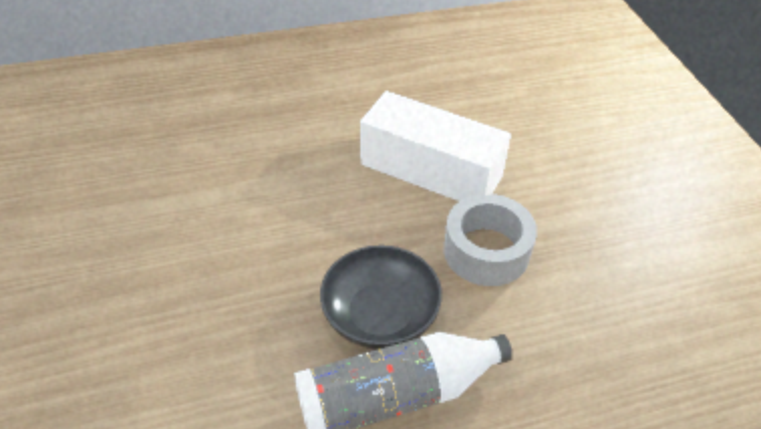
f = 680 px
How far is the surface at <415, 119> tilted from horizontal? 0°
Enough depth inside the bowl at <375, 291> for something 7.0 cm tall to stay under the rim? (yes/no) no
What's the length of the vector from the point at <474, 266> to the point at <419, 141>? 18.4 cm
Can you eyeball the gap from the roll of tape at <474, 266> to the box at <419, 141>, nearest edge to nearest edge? 1.6 cm
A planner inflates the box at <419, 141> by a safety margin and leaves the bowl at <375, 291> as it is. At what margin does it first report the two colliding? 13.7 cm
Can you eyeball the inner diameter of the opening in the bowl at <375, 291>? 13.1 cm
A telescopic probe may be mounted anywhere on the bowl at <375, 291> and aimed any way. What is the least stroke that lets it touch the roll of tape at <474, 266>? 3.8 cm
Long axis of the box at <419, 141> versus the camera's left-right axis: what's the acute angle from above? 28°
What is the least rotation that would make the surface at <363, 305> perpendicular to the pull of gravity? 0°
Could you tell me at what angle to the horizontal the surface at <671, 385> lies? 0°
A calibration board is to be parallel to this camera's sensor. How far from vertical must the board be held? 47°
